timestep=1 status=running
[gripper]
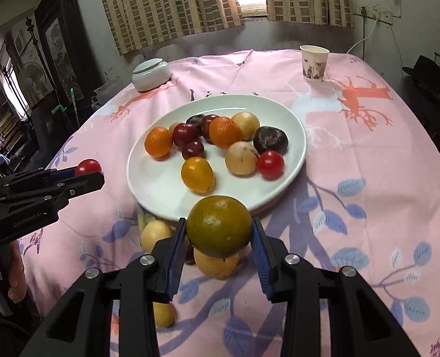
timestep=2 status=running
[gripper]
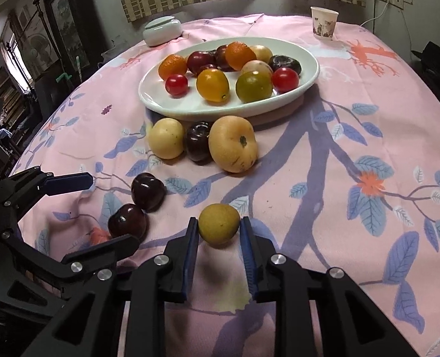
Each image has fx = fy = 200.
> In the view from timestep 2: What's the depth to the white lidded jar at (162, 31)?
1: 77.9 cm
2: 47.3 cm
2
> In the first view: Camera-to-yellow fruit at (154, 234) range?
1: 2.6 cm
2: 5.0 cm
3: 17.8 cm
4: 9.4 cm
3
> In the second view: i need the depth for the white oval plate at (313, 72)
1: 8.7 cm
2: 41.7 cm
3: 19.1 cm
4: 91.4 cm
3
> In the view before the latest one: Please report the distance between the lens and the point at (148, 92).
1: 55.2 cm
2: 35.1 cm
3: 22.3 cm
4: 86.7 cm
1
